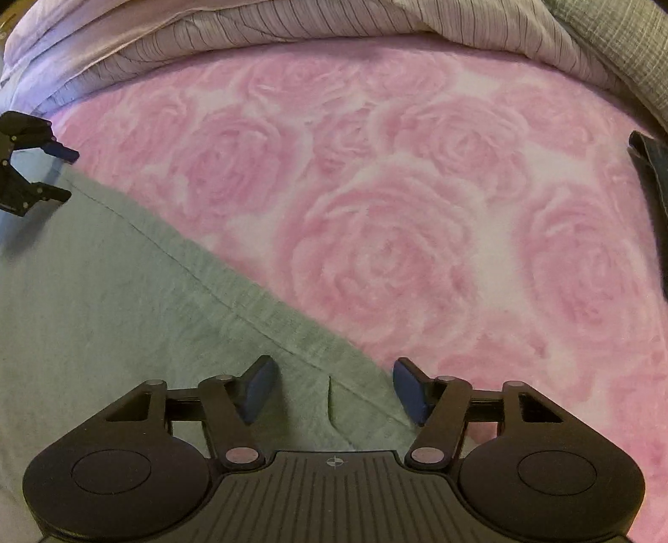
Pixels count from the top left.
d(the spot at pixel (69, 208), the spot at pixel (168, 79)) (inches): 8.7
the spot at pixel (312, 34) distance from lens (inches): 12.1
bedding in frame: yes
